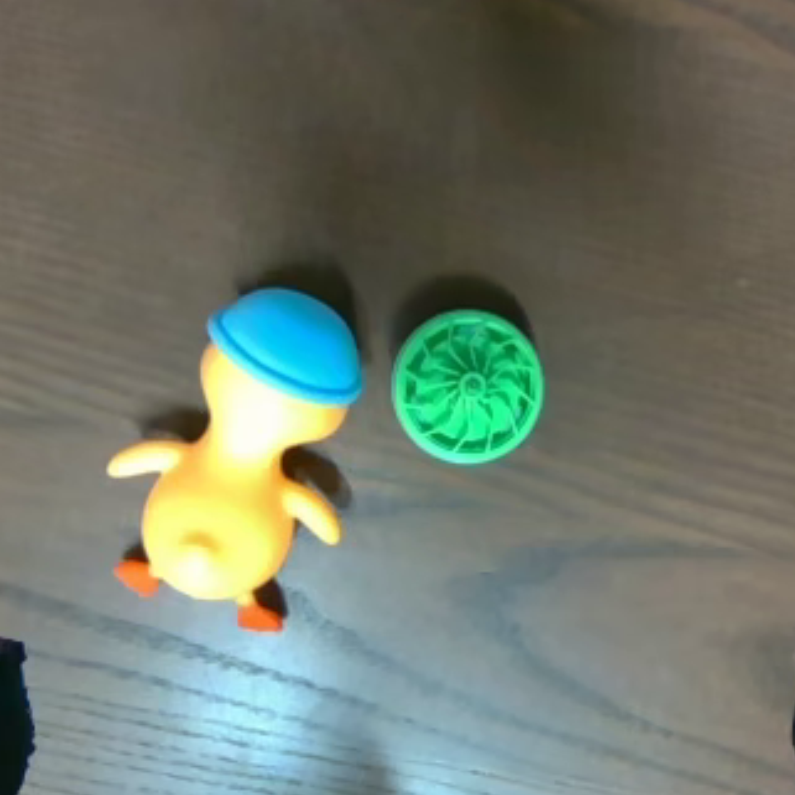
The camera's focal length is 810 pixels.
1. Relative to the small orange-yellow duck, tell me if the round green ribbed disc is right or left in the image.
right
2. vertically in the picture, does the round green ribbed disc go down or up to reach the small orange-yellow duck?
down
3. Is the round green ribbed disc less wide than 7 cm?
Yes
